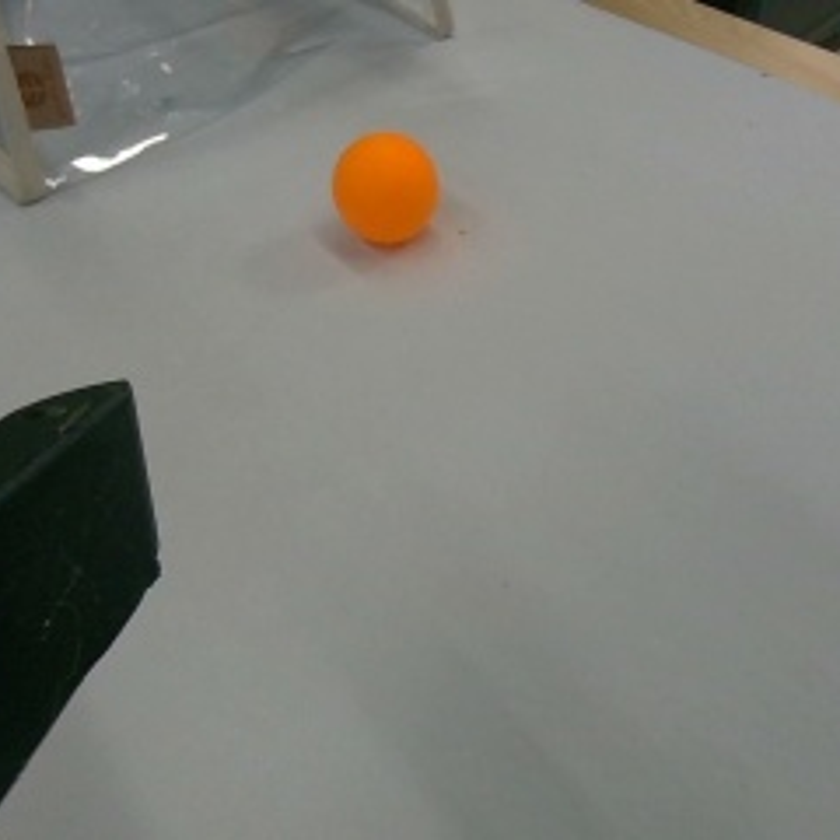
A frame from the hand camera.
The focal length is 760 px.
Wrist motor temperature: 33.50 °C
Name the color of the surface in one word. Gray
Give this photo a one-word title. Ball
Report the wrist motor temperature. The wrist motor temperature is 33.50 °C.
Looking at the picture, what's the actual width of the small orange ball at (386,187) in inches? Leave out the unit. 1.6
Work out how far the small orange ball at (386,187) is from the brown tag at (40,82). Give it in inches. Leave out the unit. 5.8
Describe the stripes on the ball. The ball has no stripes; it is plain.
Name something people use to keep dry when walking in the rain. An umbrella
